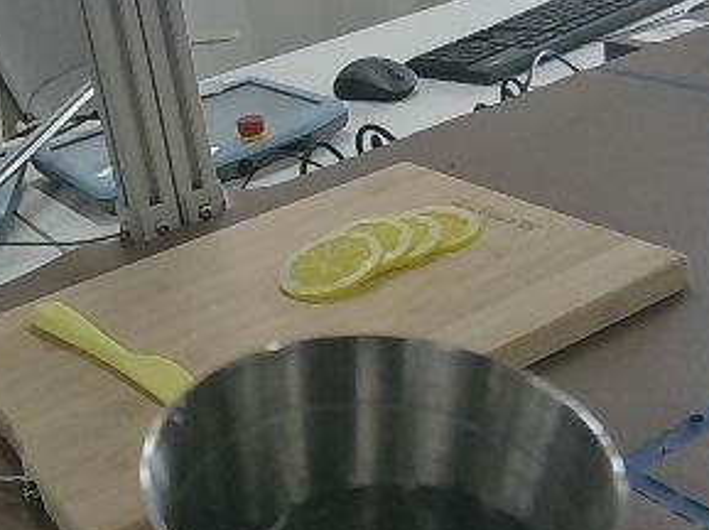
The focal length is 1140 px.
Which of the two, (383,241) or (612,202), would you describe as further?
(612,202)

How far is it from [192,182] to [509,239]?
21.9 centimetres

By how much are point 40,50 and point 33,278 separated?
1492 mm

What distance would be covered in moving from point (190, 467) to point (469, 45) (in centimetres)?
127.1

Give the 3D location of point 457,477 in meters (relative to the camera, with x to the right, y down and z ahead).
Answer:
(0.019, 0.038, 0.211)

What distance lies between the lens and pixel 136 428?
504 millimetres

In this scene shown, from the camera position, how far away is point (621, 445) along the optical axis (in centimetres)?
47.8

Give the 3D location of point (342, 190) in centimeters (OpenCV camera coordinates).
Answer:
(-0.8, -4.8, 73.3)

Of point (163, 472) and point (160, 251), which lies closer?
point (163, 472)

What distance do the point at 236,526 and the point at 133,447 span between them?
298mm

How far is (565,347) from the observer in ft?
1.811

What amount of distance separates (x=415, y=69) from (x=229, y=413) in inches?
47.67

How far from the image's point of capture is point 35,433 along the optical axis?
0.511 m

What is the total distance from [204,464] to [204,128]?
54.7 cm

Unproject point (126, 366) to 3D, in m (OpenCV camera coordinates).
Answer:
(-0.110, 0.049, 0.546)

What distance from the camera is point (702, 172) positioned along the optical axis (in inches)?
28.44

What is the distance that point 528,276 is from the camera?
1.932ft

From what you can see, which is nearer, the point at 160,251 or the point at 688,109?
the point at 160,251

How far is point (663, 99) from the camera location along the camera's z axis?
2.820ft

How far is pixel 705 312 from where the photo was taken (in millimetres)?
567

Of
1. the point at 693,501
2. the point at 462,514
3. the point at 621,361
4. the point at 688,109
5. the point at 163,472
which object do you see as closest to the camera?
the point at 163,472

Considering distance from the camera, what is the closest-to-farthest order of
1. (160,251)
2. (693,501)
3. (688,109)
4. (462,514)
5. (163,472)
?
(163,472)
(462,514)
(693,501)
(160,251)
(688,109)

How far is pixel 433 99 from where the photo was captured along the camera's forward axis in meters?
1.290
